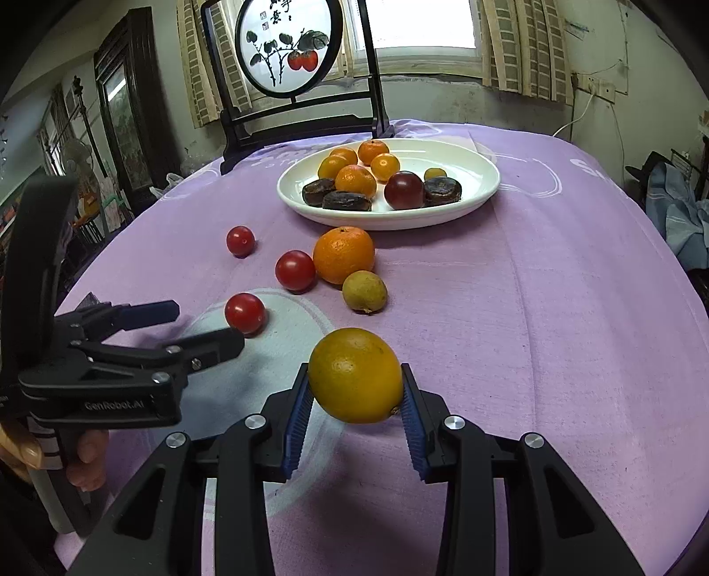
Distance of the yellow-orange fruit near (356, 375) from the lens? Answer in a sentence. Answer: The range from the camera to the yellow-orange fruit near (356, 375) is 9.5 cm.
Tell me how wide the yellow-orange fruit near (356, 375) is. Answer in a sentence. Answer: The width of the yellow-orange fruit near (356, 375) is 3.6 cm.
